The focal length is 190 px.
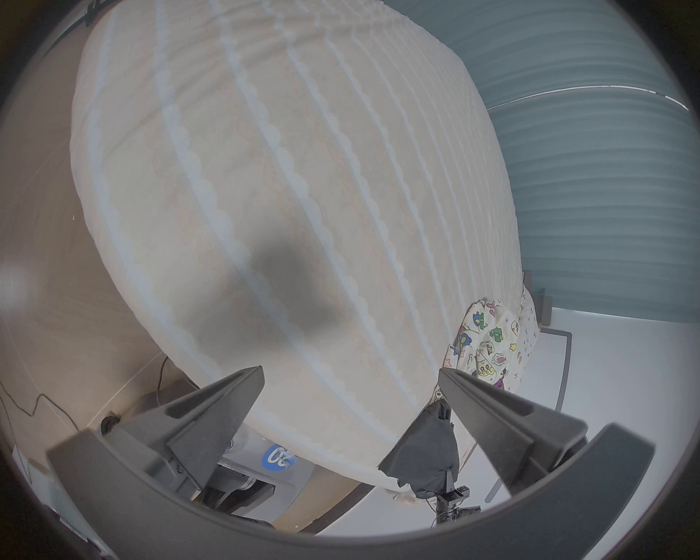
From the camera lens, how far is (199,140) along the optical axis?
106 millimetres

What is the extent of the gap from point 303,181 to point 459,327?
0.417 meters

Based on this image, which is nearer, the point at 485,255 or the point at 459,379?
the point at 459,379

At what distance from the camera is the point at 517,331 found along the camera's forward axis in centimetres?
40.6

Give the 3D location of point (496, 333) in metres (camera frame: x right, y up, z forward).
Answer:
(0.397, -0.144, 0.418)

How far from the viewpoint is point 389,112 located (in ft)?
0.724

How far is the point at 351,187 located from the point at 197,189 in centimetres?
14.7

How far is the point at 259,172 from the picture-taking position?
0.455 ft

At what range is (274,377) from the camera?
0.157 m

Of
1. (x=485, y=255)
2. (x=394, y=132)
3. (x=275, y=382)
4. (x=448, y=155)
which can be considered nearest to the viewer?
(x=275, y=382)

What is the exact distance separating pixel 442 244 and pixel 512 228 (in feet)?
2.744

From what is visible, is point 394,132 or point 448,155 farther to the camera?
point 448,155

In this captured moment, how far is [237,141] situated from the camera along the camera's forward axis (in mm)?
124

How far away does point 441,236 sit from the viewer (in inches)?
12.06

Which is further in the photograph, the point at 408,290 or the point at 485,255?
the point at 485,255

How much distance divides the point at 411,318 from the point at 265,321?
0.660 feet

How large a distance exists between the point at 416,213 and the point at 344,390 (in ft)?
0.845

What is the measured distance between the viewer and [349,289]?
0.658ft

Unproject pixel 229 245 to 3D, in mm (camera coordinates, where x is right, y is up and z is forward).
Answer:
(-93, 27, 132)

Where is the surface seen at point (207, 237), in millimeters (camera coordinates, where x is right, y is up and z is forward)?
(-107, 32, 122)

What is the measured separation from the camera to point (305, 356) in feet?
0.571

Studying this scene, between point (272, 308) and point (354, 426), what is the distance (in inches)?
7.86

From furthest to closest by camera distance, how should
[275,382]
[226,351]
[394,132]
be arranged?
[394,132]
[275,382]
[226,351]
